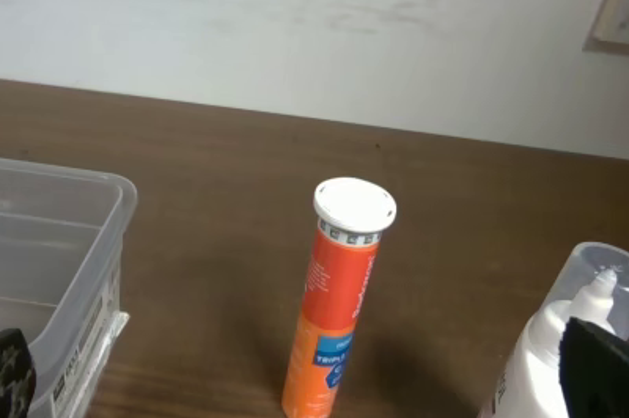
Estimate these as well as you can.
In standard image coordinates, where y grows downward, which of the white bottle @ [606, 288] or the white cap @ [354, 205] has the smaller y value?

the white cap

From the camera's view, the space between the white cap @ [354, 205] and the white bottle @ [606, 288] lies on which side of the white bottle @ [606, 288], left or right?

left

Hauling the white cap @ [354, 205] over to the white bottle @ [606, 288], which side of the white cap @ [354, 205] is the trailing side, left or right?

left

